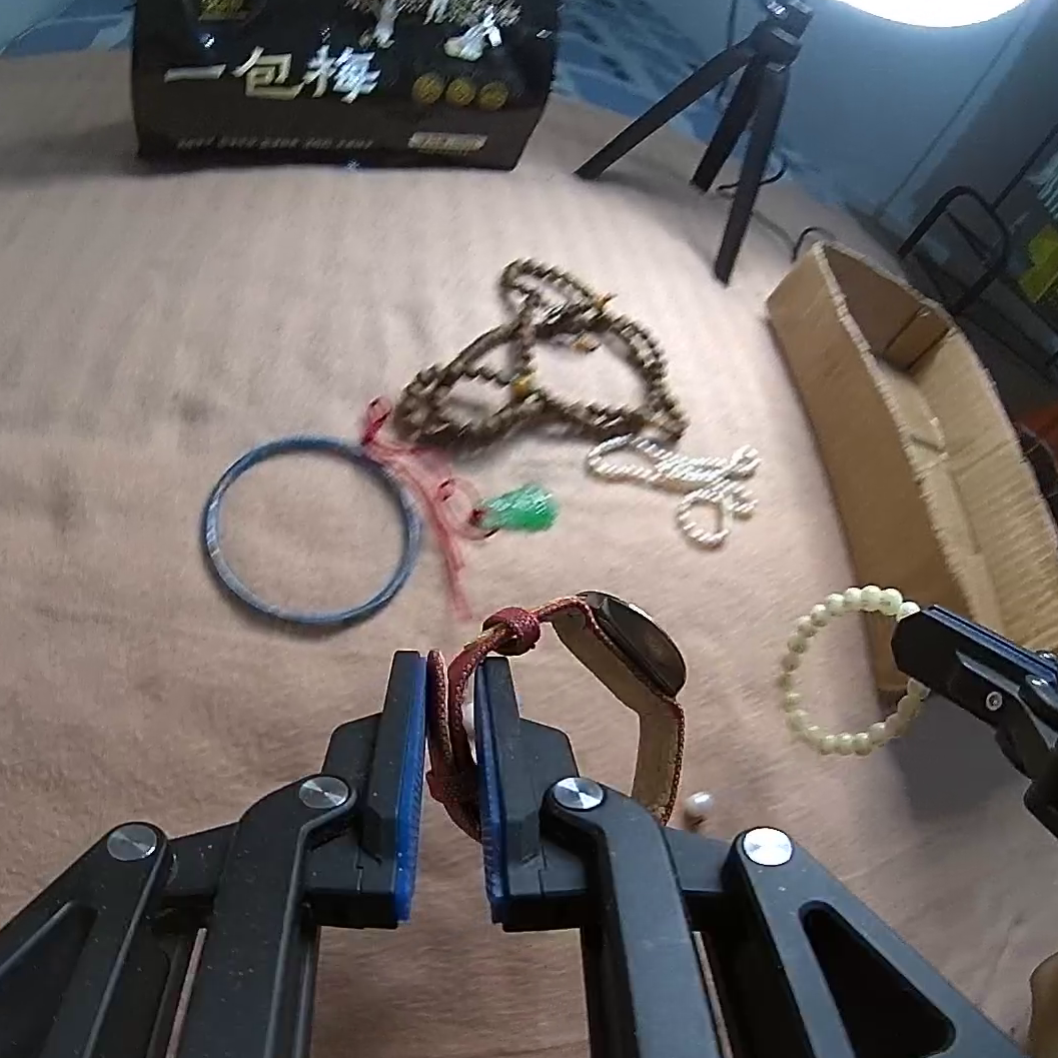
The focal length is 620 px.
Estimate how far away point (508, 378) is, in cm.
24.3
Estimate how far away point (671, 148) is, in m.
0.458
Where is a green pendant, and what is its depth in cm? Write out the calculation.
Pixel: (530, 505)
Opposite edges: (481, 507), (558, 507)
Apparent span = 558 - 481 = 77 px
Physical span ≈ 3.0 cm
Distance = focal length × physical span / apparent span = 620 × 3.0 / 77 = 24.2 cm
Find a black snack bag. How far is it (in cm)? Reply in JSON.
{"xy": [284, 36], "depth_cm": 23.7}
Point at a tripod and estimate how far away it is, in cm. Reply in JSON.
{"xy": [769, 49], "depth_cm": 26.1}
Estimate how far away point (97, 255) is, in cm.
23.7
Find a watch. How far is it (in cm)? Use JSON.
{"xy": [613, 637], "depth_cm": 12.4}
